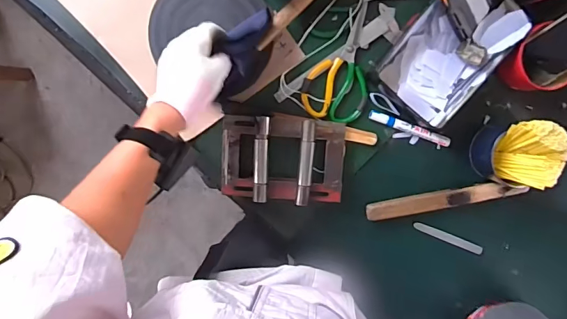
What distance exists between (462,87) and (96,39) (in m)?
0.59

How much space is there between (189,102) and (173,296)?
238mm

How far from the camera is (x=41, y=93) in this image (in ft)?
4.47

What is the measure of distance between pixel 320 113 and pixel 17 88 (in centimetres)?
124.6

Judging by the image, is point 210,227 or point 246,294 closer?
point 246,294

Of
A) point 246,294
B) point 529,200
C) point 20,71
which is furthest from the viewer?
point 20,71

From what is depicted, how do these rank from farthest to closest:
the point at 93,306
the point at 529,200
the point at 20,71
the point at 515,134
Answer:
the point at 20,71 > the point at 529,200 > the point at 515,134 > the point at 93,306

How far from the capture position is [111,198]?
0.43 m

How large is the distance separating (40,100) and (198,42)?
3.667 ft

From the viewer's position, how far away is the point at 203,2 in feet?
2.08

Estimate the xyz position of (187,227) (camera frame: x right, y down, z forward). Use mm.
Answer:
(-337, 239, 1428)

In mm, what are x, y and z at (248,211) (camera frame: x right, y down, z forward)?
(-61, 90, 703)

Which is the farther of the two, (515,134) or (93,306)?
(515,134)

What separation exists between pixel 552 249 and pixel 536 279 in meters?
0.06

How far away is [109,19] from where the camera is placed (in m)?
0.66

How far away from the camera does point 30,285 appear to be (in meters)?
0.27

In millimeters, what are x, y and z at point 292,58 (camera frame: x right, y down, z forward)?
(14, -164, 662)

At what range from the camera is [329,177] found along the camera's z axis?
0.67 meters

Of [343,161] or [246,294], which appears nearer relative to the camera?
[246,294]

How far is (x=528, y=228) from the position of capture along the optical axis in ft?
2.36

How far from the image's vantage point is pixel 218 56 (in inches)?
21.57

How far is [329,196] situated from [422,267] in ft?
1.10

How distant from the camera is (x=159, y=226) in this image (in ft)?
4.77
